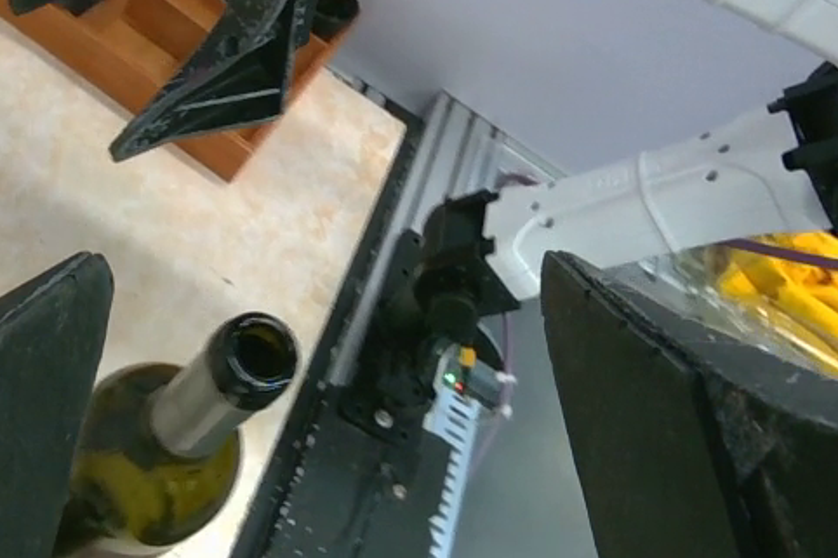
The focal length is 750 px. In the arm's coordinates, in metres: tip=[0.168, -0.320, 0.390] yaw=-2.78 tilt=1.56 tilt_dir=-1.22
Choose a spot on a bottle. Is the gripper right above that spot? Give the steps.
Bottle: pixel (159, 456)
Where the gripper would land: (112, 510)
Offset right in the picture ≈ 0.010 m
Offset up in the picture ≈ 0.016 m
Picture right, in the arm's axes = (cos(yaw), sin(yaw)) = (cos(-2.78), sin(-2.78)) = (-0.935, -0.354)
Picture up, in the arm's axes = (-sin(yaw), cos(yaw)) = (0.354, -0.935)
Move = offset right * picture right + offset up * picture up = 0.010 * (-0.935, -0.354) + 0.016 * (0.354, -0.935) = (-0.004, -0.019) m
New position = tip + move = (0.168, -0.320) + (-0.004, -0.019) = (0.164, -0.339) m
Length of the move = sqrt((-0.004)^2 + (-0.019)^2) = 0.019 m
Lined up (within 0.02 m)? 0.019 < 0.02, so yes
